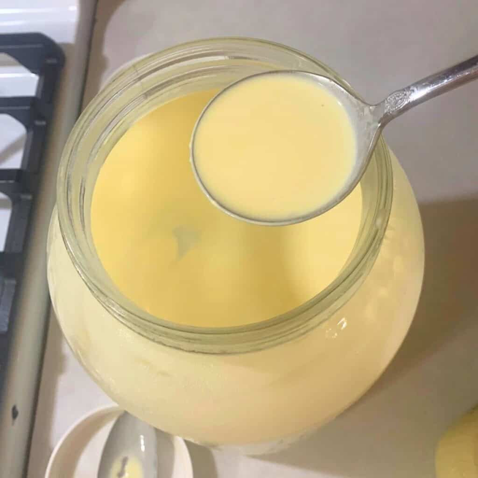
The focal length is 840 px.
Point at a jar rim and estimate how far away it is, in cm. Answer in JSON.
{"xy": [195, 333], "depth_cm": 24.3}
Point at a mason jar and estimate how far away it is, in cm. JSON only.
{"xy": [251, 356], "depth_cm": 25.5}
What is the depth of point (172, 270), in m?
0.322
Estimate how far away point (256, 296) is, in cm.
31.2
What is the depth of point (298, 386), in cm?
26.0
